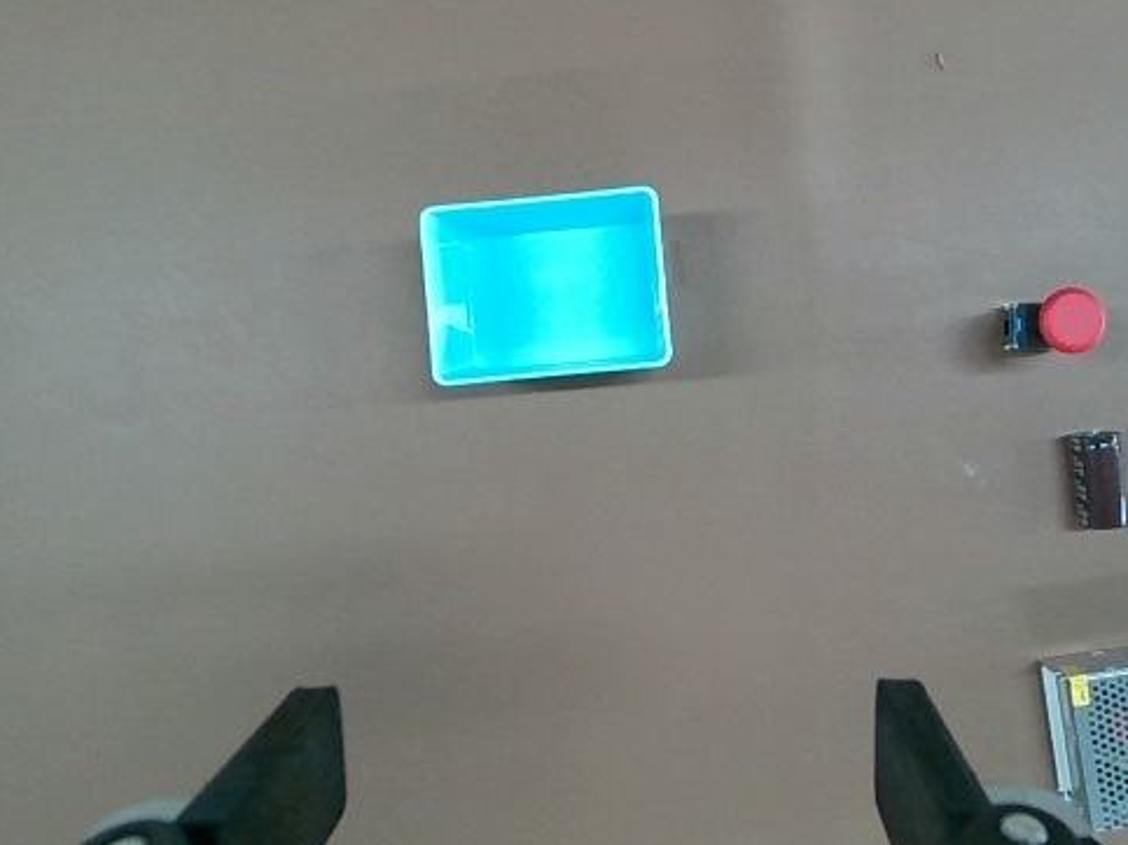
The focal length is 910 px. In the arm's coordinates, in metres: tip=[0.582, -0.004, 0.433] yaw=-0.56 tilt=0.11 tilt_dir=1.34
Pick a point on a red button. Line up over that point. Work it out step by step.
Red button: pixel (1070, 318)
Spot straight below the gripper: (681, 464)
Error right in the picture ≈ 0.231 m
Error up in the picture ≈ 0.087 m
Picture right, in the arm's axes = (cos(yaw), sin(yaw)) = (cos(-0.56), sin(-0.56)) = (0.847, -0.531)
Picture up, in the arm's axes = (-sin(yaw), cos(yaw)) = (0.531, 0.847)
Move = error right × picture right + error up × picture up = 0.231 × (0.847, -0.531) + 0.087 × (0.531, 0.847) = (0.242, -0.049) m
New position = tip + move = (0.582, -0.004) + (0.242, -0.049) = (0.824, -0.053) m
Distance to move = √(0.242² + (-0.049)²) = 0.247 m
Lined up before moving (within 0.02 m)? 0.247 ≥ 0.02, so no
